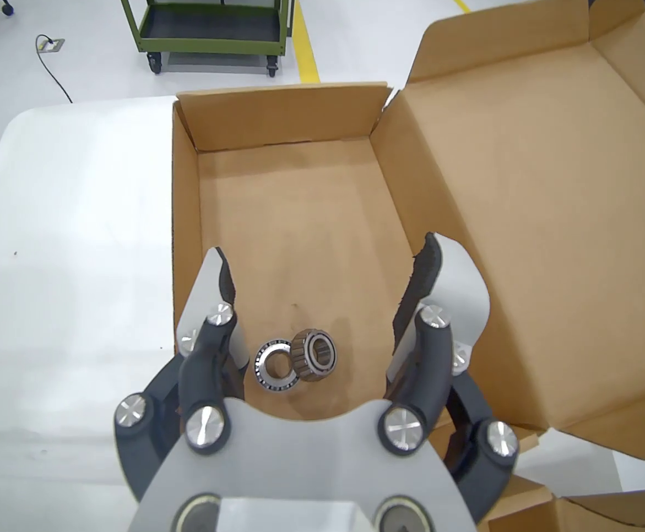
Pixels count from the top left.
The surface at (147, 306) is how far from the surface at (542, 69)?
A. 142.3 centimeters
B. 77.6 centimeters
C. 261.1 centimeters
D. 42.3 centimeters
D.
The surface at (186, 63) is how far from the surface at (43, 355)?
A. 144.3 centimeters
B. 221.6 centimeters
A.
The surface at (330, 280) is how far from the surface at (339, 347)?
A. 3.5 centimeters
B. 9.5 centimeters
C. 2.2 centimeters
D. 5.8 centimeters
D.
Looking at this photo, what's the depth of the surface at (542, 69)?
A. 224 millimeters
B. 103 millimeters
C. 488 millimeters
A.
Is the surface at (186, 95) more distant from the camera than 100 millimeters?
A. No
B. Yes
B.
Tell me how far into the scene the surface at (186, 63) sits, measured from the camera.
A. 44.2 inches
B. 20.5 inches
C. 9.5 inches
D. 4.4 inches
A.
